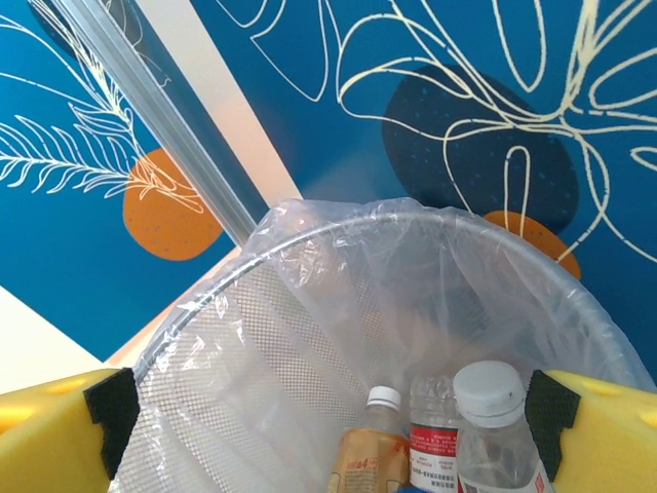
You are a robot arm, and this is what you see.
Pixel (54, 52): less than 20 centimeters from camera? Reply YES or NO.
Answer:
NO
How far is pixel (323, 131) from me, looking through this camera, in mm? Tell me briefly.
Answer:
In this image, the depth of pixel (323, 131) is roughly 281 millimeters.
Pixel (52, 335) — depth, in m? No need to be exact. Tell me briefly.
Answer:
In camera coordinates, pixel (52, 335) has a depth of 0.52 meters.
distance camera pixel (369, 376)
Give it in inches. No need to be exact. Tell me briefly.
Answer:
The depth of pixel (369, 376) is 14 inches.
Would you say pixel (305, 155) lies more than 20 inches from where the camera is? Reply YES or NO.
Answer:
NO
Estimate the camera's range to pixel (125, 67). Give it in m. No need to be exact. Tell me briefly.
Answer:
Seen from the camera, pixel (125, 67) lies at a depth of 0.47 meters.
